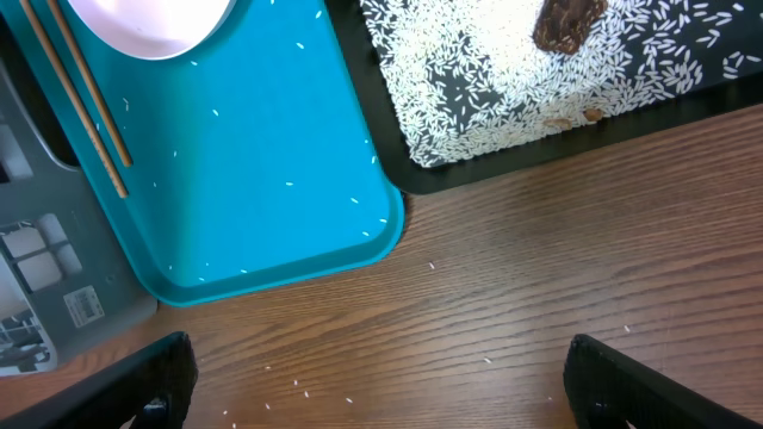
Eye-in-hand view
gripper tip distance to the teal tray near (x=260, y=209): 11 in
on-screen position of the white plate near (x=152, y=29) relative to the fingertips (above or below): above
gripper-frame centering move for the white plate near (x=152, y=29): left: 7 in; up: 3 in
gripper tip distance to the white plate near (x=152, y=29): 14 in
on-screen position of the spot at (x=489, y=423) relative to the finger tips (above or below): below
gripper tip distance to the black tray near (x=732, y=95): 10 in
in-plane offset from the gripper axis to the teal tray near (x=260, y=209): left: 4 in; down: 3 in
